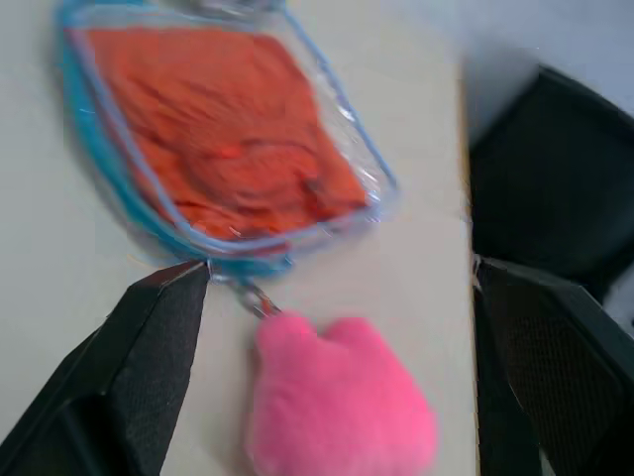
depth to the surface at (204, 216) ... 22.0 centimeters
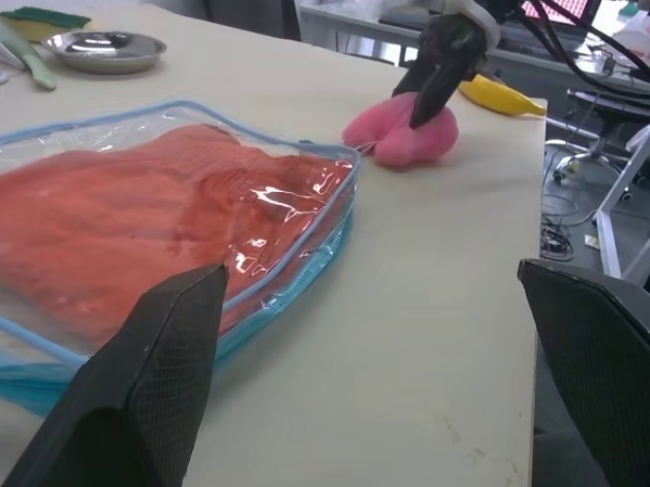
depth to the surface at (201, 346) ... 8.1 centimeters
